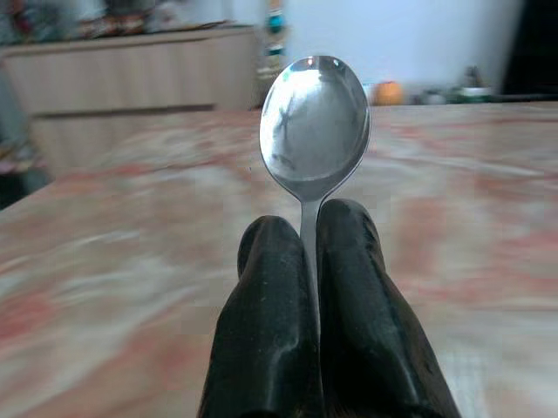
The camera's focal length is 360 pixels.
| sensor-to-surface at (x=417, y=260) distance | 26 cm |
| the surface at (x=152, y=285) depth from viewpoint | 26 cm |
| the surface at (x=188, y=300) distance from the surface at (x=152, y=285) | 4 cm |
| depth to the surface at (x=180, y=355) | 20 cm |
| closest to lens, the surface at (x=188, y=300) or the surface at (x=81, y=66) | the surface at (x=188, y=300) |
| the surface at (x=315, y=138) camera depth | 12 cm |
| the surface at (x=136, y=270) z distance from camera | 28 cm |
